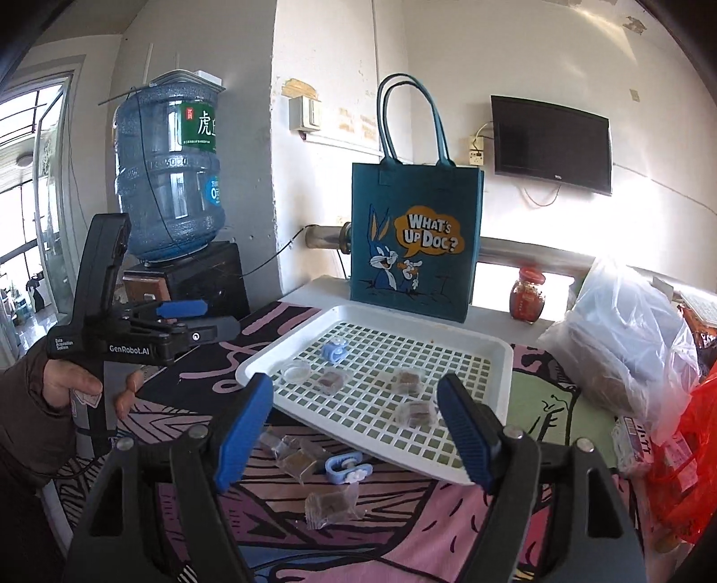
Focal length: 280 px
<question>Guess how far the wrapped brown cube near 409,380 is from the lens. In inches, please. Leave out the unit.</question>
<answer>12.5</answer>
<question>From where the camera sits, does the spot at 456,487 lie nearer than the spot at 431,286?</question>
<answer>yep</answer>
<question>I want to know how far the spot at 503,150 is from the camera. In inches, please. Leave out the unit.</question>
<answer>45.0</answer>
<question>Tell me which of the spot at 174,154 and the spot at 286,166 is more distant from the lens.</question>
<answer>spot at 286,166</answer>
